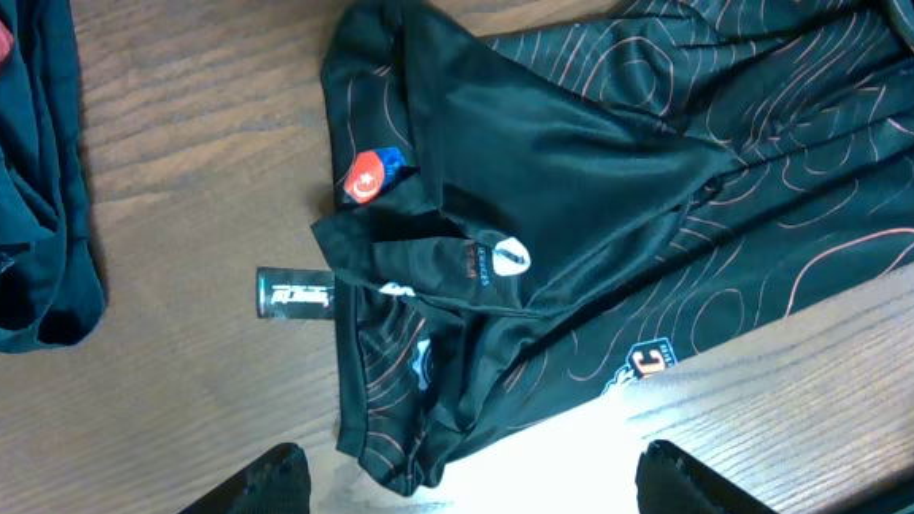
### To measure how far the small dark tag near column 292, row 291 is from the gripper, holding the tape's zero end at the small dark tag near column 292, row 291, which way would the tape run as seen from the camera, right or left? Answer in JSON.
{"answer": "right"}

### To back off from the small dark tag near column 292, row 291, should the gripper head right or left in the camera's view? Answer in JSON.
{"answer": "right"}

